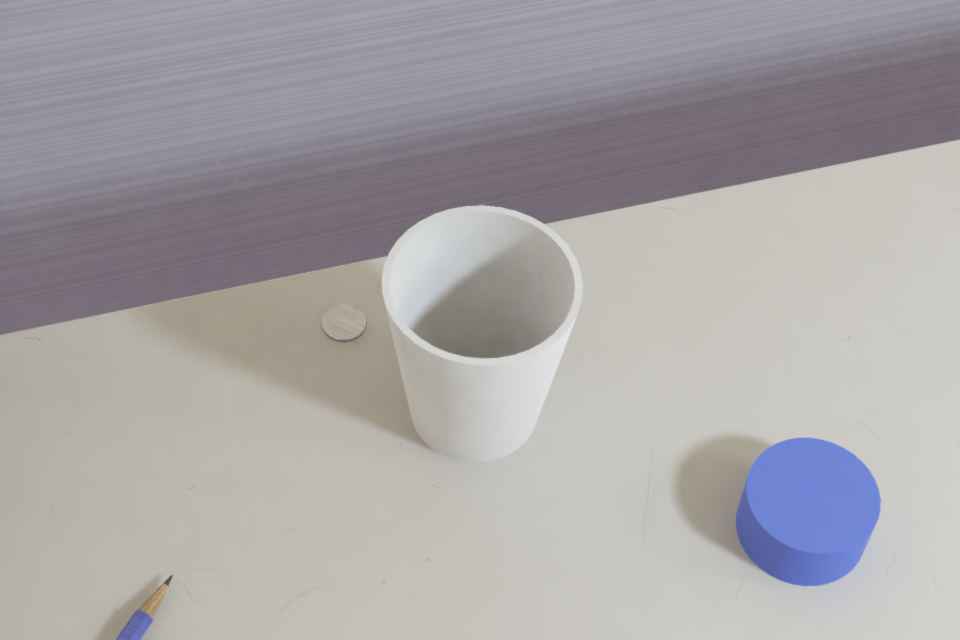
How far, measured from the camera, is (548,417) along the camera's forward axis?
0.724 metres

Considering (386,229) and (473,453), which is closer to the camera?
(473,453)

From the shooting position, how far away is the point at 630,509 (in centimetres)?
69.9

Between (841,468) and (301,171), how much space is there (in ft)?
2.044

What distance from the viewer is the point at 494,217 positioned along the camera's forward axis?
0.678m

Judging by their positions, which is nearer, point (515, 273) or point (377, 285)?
point (515, 273)

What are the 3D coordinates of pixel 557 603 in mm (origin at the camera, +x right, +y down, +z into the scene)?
(30, 111, 672)

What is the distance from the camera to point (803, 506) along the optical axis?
0.672m

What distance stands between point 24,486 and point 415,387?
0.165m

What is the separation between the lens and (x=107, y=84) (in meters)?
1.101

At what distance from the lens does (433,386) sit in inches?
25.94

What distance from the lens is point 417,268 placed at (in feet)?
2.239

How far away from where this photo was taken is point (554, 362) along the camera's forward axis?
0.662m

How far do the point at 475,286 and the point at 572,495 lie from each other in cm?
9.4

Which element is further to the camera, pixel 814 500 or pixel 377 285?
pixel 377 285

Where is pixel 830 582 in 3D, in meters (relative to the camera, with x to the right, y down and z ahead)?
(0.139, 0.104, 0.682)

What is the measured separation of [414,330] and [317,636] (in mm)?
129
